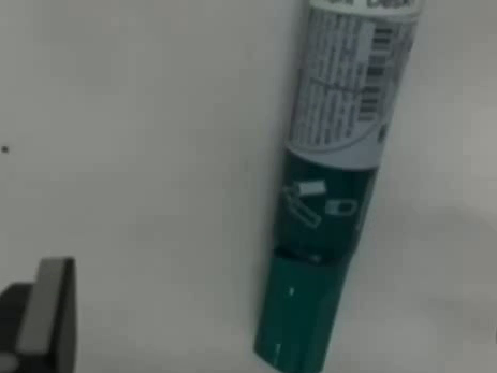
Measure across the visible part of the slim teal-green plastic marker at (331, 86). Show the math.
Real span ≈ 2.2 cm
Opposite edges: (294, 80), (397, 98)
Apparent span = sqrt((397 - 294)^2 + (98 - 80)^2) = 105 px
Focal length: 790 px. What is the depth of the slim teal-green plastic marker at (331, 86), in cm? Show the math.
Depth = focal length * real span / apparent span = 790 * 2.2 / 105 = 16.6 cm
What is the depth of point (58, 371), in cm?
12.5
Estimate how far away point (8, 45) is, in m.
0.185
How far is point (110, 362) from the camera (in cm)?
21.9
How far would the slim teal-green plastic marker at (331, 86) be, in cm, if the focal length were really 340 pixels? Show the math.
Depth = focal length * real span / apparent span = 340 * 2.2 / 105 = 7.1 cm
